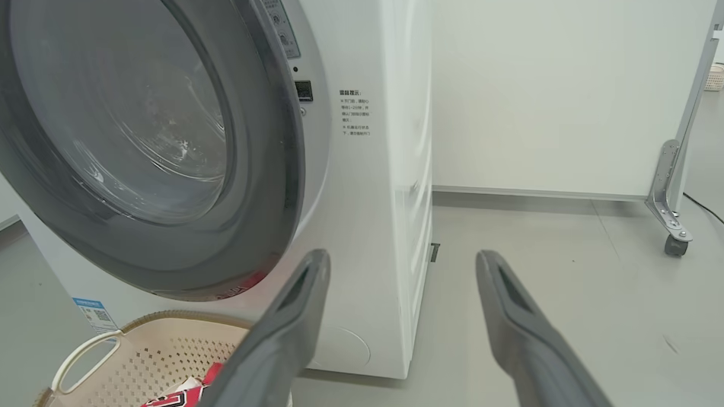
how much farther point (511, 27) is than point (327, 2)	52.8 cm
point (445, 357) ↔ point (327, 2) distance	55.5 cm
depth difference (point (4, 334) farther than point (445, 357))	19.3 cm
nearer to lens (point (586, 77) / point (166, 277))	point (166, 277)
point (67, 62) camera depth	49.7 cm
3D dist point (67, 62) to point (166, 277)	28.8 cm
